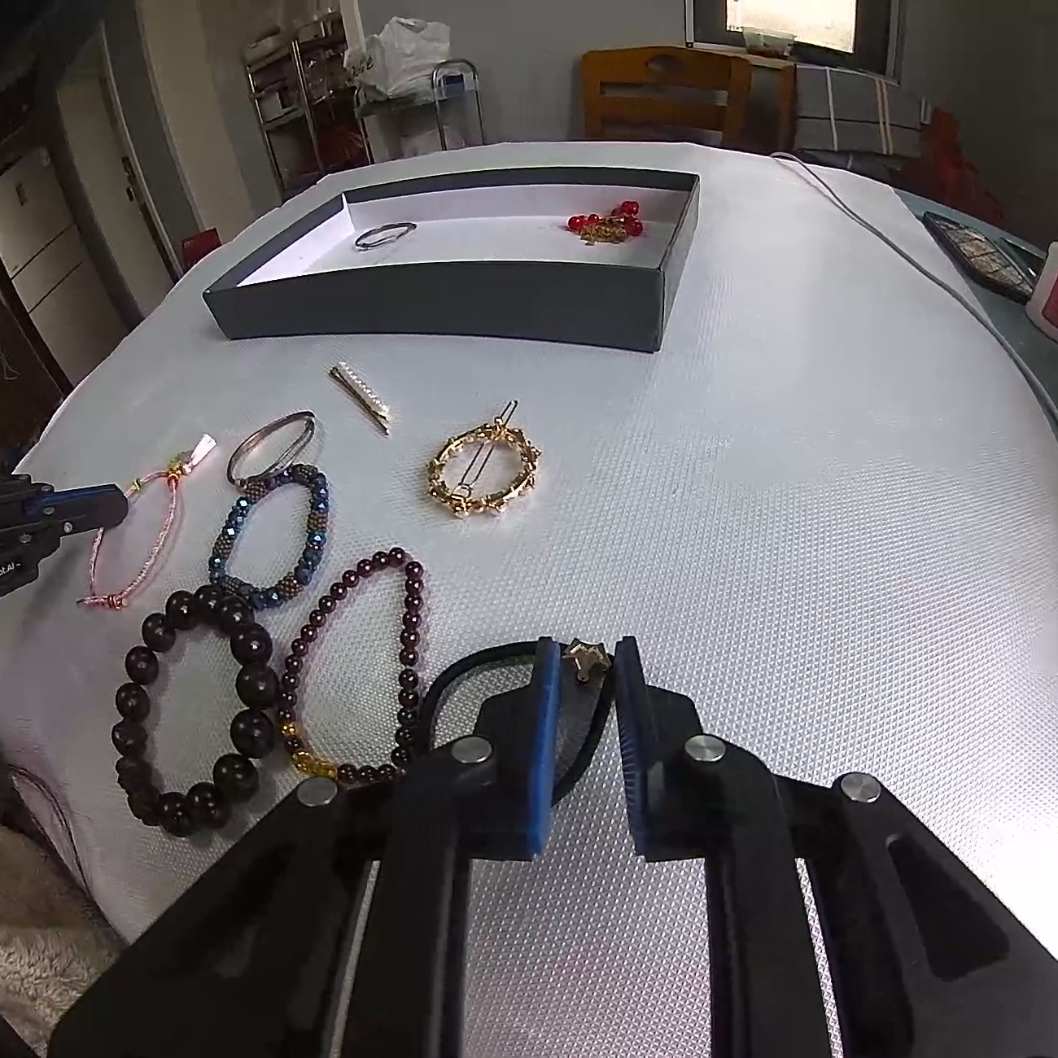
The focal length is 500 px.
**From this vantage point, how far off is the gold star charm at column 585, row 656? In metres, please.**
The distance from the camera to the gold star charm at column 585, row 656 is 0.131 m.

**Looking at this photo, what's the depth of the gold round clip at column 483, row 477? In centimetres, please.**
In this image, the depth of the gold round clip at column 483, row 477 is roughly 17.4 cm.

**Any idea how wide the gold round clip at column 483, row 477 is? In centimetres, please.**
A grasp on the gold round clip at column 483, row 477 requires a jaw opening of about 4.0 cm.

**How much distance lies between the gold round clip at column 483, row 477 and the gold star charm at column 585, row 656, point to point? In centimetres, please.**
The Euclidean distance from the gold round clip at column 483, row 477 to the gold star charm at column 585, row 656 measures 7.7 cm.

